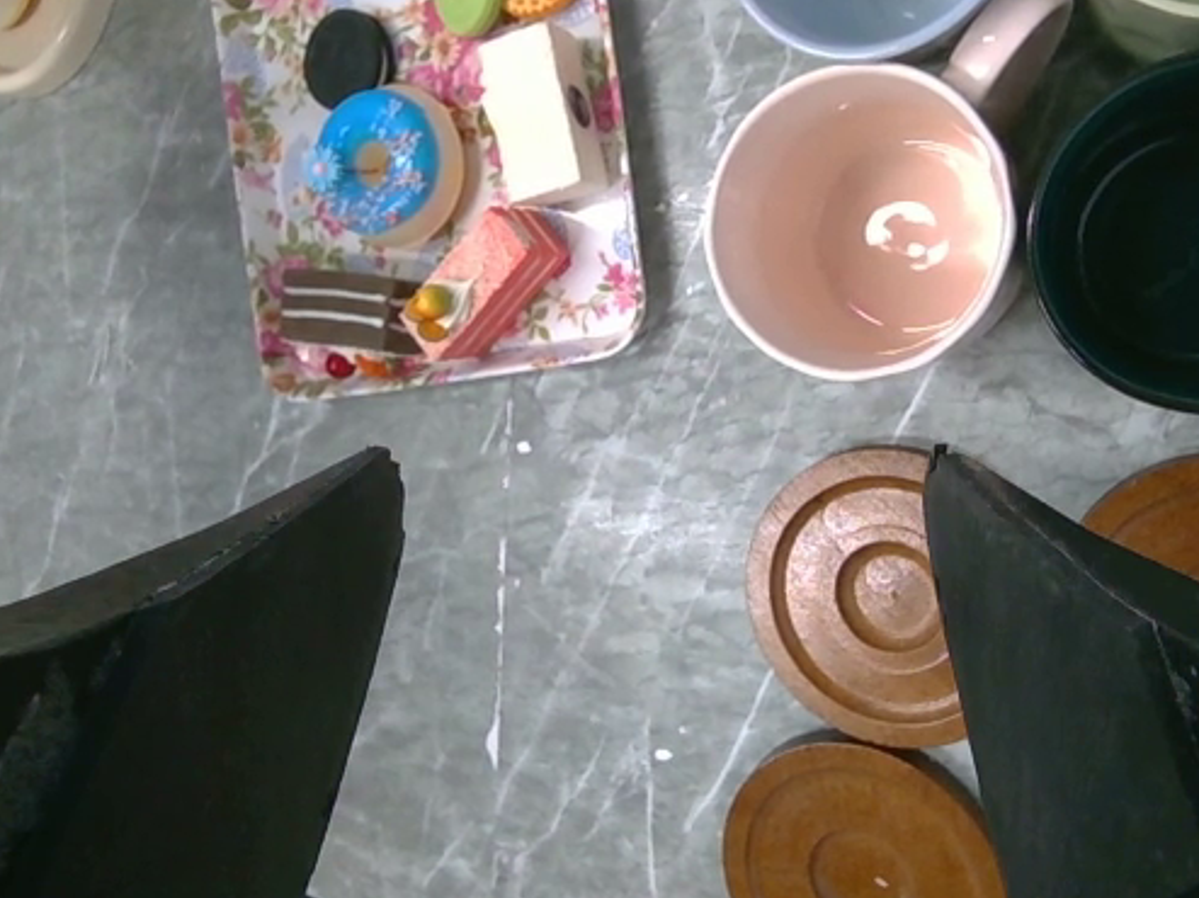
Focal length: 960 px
The estimated width of the pink cake at (501, 265) is 4 centimeters.
The estimated depth of the pink cake at (501, 265) from the camera is 37 centimeters.
The longest side of the pink cake at (501, 265) is approximately 8 centimeters.
The camera sees the donut at (389, 163) at a depth of 40 centimeters.
